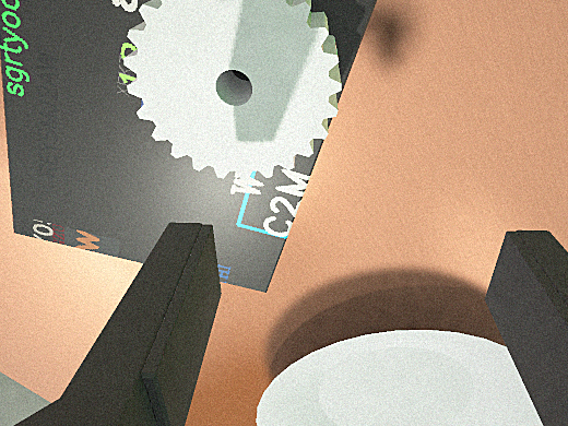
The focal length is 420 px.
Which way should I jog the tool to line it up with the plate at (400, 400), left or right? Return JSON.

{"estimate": "right"}

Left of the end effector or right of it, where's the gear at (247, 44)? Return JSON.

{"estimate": "left"}

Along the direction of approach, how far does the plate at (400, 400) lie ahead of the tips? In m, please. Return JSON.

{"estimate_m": 0.096}

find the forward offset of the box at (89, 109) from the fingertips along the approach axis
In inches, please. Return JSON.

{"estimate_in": 2.2}

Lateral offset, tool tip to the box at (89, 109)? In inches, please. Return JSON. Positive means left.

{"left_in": 3.3}

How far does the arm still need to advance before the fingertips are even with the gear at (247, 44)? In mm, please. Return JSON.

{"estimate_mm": 34}

